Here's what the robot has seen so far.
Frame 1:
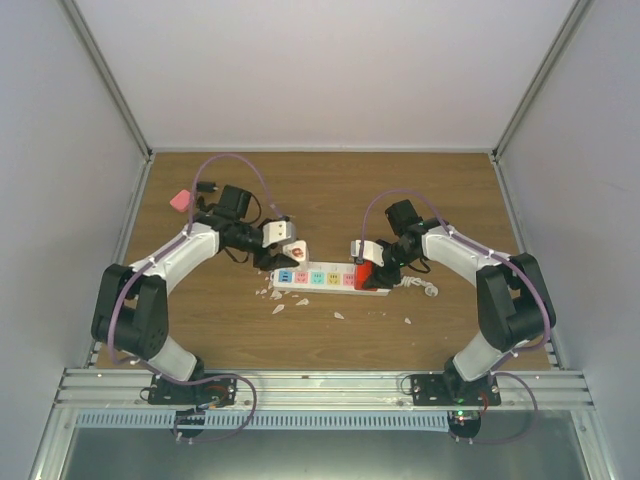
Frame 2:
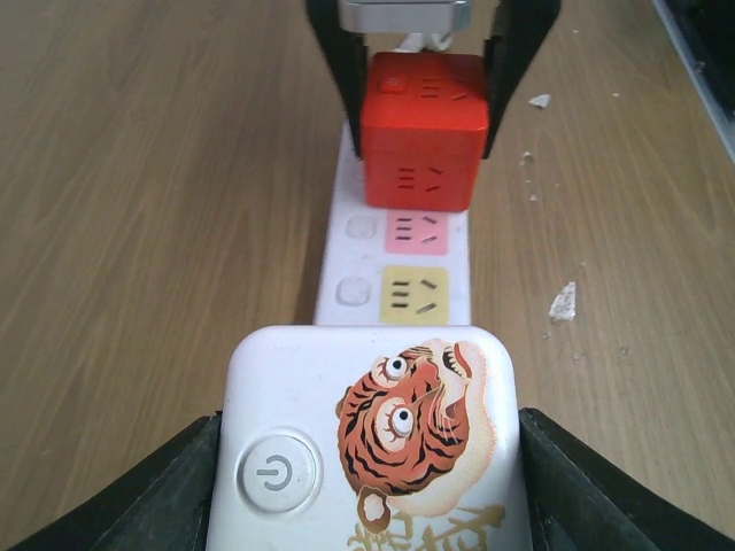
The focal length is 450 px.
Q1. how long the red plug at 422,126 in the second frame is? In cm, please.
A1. 8.2 centimeters

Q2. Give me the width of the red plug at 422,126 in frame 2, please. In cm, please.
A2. 5.8 centimeters

